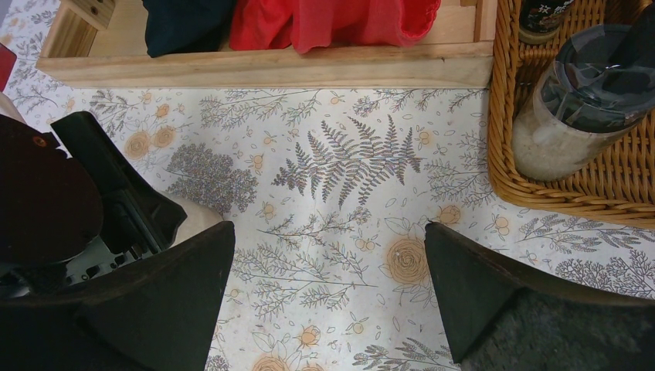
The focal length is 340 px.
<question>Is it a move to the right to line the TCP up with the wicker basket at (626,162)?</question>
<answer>Yes</answer>
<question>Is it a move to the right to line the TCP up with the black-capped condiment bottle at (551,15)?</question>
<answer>Yes</answer>
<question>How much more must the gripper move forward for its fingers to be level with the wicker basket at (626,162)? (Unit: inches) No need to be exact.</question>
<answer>4in</answer>
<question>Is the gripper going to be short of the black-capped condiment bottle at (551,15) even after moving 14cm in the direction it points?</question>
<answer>Yes</answer>
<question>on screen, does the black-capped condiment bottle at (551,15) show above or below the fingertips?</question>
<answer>Above</answer>
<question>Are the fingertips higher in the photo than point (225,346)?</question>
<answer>Yes</answer>
